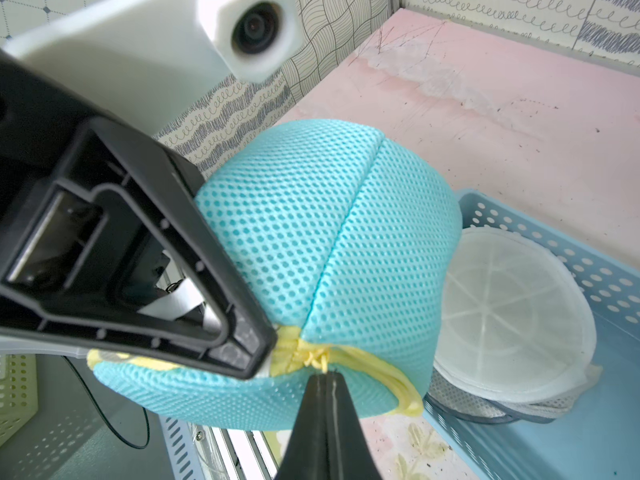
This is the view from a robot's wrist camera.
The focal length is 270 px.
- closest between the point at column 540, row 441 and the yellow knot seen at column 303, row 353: The yellow knot seen at column 303, row 353
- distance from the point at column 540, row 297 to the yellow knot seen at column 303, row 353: 29.9 centimeters
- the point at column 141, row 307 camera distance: 10.1 centimeters
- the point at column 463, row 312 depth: 30.0 centimeters
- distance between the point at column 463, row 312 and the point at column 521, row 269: 7.4 centimeters
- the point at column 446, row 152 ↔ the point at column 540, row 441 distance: 36.0 centimeters
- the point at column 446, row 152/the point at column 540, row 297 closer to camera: The point at column 540, row 297
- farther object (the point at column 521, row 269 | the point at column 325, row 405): The point at column 521, row 269
